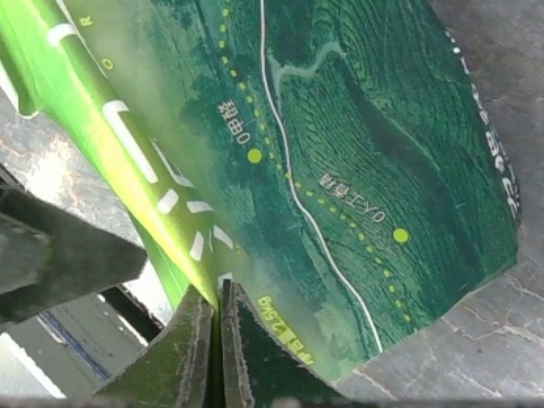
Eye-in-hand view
Need to know how much deeper point (527, 373) is than point (353, 223). Round it. Spell it out. eleven centimetres
Compute the depth of point (83, 19) in camera coordinates. Round it. Spell it out. fourteen centimetres
Quick one: depth of point (302, 150)? Round it. Spell it out. eighteen centimetres
What's the depth of point (388, 373) in this frame? Round it. Spell it out. thirty-three centimetres
distance from point (83, 19) to point (388, 373)? Round it. Spell it out. twenty-six centimetres
Give the 3D distance separating point (302, 150) and point (72, 163). Round it. Spell it out. twenty-six centimetres
Give me the depth of point (344, 105). Round it. Spell it out. nineteen centimetres
What's the depth of point (72, 163) in this frame? Round it. Spell it out. thirty-nine centimetres
